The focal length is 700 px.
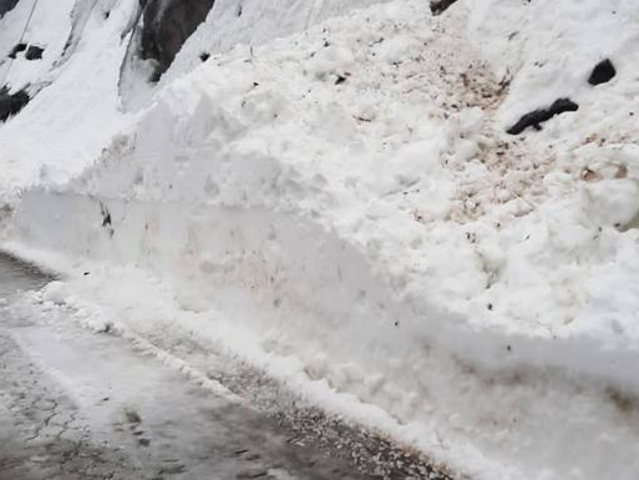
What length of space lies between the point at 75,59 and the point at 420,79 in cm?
1964

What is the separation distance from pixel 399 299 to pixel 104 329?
349cm

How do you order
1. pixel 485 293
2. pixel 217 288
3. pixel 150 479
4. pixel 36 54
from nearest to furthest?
pixel 150 479, pixel 485 293, pixel 217 288, pixel 36 54

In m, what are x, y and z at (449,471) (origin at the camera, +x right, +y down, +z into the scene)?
(0.76, 1.35, 4.13)

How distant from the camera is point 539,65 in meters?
7.45

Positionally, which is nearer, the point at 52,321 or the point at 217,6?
the point at 52,321

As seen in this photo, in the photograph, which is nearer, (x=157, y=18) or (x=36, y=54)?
(x=157, y=18)

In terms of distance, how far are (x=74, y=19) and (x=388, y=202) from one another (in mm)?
24439

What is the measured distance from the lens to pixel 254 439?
14.9 ft

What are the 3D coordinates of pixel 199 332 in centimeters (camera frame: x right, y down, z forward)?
(-118, 91, 691)

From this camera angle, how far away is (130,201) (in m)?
10.1

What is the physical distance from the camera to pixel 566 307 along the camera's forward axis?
4290 mm

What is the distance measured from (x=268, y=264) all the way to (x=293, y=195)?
2.37ft

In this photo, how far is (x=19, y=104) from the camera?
25647 millimetres

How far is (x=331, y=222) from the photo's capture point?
239 inches

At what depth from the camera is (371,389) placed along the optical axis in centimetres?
507

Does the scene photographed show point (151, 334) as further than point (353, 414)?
Yes

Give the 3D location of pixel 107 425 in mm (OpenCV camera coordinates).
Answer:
(-1425, 1249, 4707)

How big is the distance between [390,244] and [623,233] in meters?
1.70

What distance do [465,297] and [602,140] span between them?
2.10 m

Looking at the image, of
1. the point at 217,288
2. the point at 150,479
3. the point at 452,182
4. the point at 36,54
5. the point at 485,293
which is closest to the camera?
the point at 150,479

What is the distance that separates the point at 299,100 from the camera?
8122mm

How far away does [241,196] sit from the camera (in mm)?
7458
